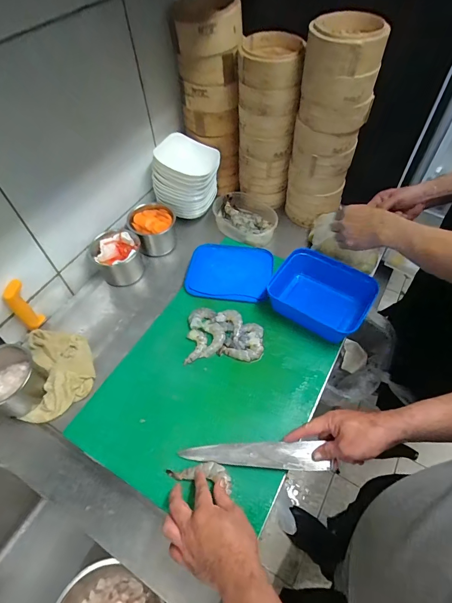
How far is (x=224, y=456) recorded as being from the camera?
0.573 meters

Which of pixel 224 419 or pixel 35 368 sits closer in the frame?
pixel 224 419

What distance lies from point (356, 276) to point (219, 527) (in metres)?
0.541

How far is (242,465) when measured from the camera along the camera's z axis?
1.854ft

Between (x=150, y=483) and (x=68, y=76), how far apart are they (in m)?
0.888

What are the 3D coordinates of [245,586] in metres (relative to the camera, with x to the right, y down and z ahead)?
(0.023, 0.331, 0.388)

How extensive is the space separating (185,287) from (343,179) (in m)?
0.505

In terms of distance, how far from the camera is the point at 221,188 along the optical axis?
102.6cm

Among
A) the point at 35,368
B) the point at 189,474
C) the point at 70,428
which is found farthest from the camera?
the point at 35,368

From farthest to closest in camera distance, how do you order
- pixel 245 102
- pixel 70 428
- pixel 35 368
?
pixel 245 102 > pixel 35 368 > pixel 70 428

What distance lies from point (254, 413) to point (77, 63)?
85.6cm

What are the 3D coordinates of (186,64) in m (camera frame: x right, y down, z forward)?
(-0.091, -0.549, 0.771)

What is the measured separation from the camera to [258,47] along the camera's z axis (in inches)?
29.72

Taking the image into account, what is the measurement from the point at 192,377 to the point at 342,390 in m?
0.538

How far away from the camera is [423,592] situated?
26.6cm

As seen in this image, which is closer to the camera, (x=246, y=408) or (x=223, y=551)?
(x=223, y=551)

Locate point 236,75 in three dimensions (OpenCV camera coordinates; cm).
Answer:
(2.4, -50.6, 74.7)

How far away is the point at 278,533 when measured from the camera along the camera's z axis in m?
1.280

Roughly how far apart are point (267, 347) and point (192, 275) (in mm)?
262

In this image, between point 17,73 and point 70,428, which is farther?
point 17,73

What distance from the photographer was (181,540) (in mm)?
458

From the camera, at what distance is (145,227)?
84.6cm

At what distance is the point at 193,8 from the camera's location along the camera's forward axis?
78.4 centimetres
